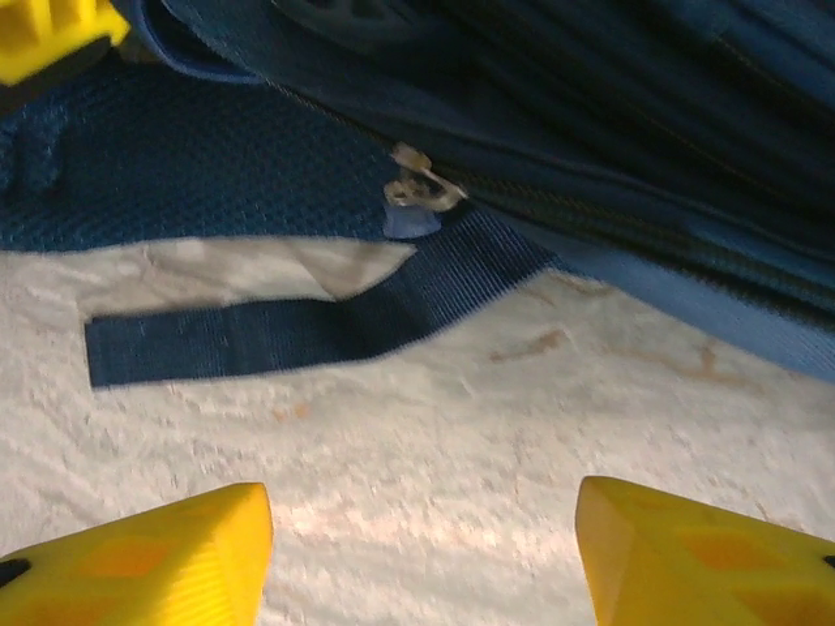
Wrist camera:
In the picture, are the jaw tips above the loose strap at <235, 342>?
no
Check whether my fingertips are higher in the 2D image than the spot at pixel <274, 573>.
yes
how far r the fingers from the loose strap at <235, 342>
around 10.3 centimetres
